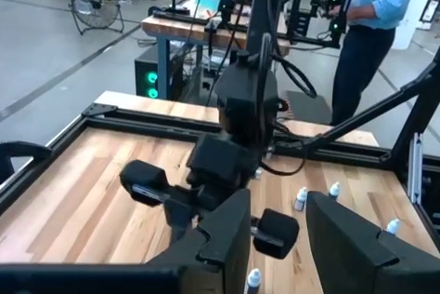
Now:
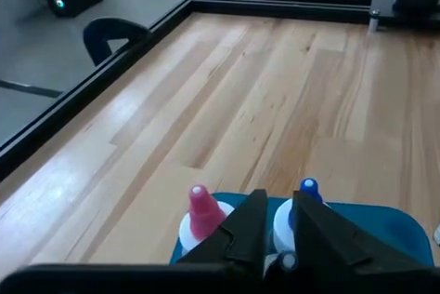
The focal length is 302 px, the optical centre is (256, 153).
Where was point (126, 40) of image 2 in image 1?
[31, 158]
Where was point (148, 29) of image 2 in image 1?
[50, 148]
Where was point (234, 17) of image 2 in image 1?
[123, 134]
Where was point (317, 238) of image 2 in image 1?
on the gripper
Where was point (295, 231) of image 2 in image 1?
on the gripper
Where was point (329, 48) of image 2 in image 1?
hidden
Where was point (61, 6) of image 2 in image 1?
out of view
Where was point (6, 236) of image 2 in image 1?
out of view
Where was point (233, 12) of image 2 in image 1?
[122, 130]
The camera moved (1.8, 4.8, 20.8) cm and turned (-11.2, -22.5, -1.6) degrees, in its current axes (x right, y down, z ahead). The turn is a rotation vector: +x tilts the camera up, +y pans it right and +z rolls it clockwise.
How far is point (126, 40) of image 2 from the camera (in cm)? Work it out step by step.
In image 1: (31, 158)
Lens distortion: small
Without the rotation = (31, 158) rotated by (11.2, 22.5, 1.6) degrees = (179, 98)
Disparity in y = 98 - 40 = 58 px
Pixels from centre = 98 - 153 = -55 px
Depth = (focal length · move down - pixels from centre · move ahead) / disparity = (302 · 4.8 - (-55) · 20.8) / 58 = (1449.6 - (-1144)) / 58 = 2593.6 / 58 = 44.7 cm
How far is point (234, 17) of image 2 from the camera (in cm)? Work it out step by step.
In image 1: (123, 134)
Lens distortion: small
Without the rotation = (123, 134) rotated by (11.2, 22.5, 1.6) degrees = (249, 75)
Disparity in y = 75 - 17 = 58 px
Pixels from centre = 75 - 153 = -78 px
Depth = (focal length · move down - pixels from centre · move ahead) / disparity = (302 · 4.8 - (-78) · 20.8) / 58 = (1449.6 - (-1622.4)) / 58 = 3072 / 58 = 53.0 cm
